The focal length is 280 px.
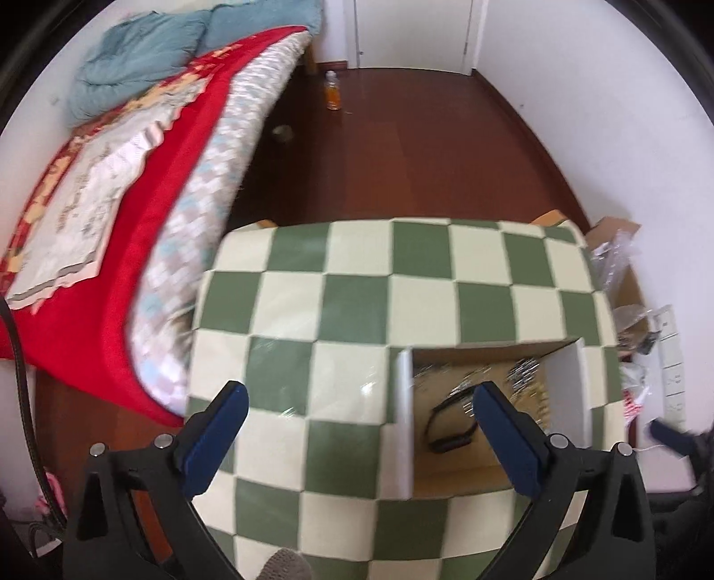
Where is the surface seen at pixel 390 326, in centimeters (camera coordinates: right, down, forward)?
(3.3, 2.5, 28.3)

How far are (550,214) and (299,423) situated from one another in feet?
1.72

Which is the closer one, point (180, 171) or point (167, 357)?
point (167, 357)

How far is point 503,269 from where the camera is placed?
0.995 feet

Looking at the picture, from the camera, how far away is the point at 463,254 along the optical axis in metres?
0.31

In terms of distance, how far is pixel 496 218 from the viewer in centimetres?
87.8

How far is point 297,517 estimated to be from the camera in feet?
0.69

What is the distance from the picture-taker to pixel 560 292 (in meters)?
0.29

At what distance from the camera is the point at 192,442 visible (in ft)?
0.22

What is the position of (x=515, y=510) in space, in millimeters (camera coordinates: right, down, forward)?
(170, 226, 196)

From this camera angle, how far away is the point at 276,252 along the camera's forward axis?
0.32 meters

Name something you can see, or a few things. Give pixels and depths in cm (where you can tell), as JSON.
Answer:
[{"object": "orange bottle", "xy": [332, 92], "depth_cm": 108.7}, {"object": "box", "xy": [403, 419], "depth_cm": 18.7}, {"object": "red quilt", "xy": [112, 177]}]

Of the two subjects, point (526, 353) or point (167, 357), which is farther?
point (167, 357)

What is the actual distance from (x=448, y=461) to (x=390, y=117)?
1.42 meters

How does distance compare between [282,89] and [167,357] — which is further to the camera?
[282,89]

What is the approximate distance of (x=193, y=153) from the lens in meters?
0.38

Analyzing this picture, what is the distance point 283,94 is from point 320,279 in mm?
1696

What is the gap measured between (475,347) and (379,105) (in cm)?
148.3
